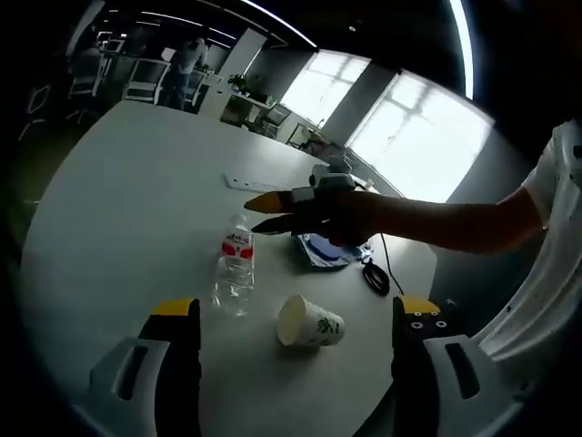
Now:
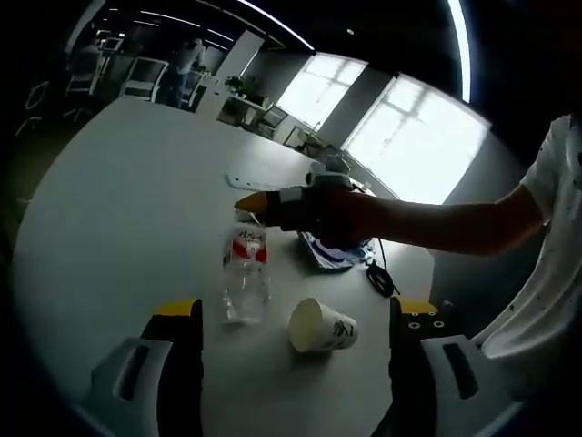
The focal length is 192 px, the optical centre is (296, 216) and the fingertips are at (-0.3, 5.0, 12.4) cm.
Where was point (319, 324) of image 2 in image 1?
[303, 321]
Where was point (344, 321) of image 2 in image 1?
[329, 319]
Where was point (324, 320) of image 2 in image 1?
[307, 317]
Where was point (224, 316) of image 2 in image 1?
[212, 310]
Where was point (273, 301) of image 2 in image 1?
[262, 298]
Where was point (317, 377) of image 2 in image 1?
[304, 371]
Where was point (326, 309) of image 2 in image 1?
[312, 307]
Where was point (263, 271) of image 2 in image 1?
[251, 270]
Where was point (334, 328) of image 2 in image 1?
[318, 325]
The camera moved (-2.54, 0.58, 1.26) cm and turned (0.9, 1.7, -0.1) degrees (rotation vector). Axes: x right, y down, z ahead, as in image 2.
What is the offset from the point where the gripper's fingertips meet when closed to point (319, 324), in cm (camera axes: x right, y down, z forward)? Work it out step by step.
Match in image 1: (303, 321)
Lens distortion: too large to triangulate
Depth by eye ≈ 19.7 cm
Right of the camera ≈ 2.7 cm
Down from the camera ≈ 12.6 cm
From the fingertips = (right, down, depth) - fingertips = (2.7, 12.6, 19.7) - (-0.3, 5.0, 12.4) = (3.0, 7.6, 7.3) cm
Between the fingers? no
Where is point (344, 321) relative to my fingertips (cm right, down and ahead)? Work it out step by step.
Match in image 1: (329, 319)
Lens distortion: too large to triangulate
Depth by eye ≈ 22.4 cm
Right of the camera ≈ 6.4 cm
Down from the camera ≈ 14.1 cm
From the fingertips = (right, down, depth) - fingertips = (6.4, 14.1, 22.4) - (-0.3, 5.0, 12.4) = (6.7, 9.1, 10.0) cm
Between the fingers? no
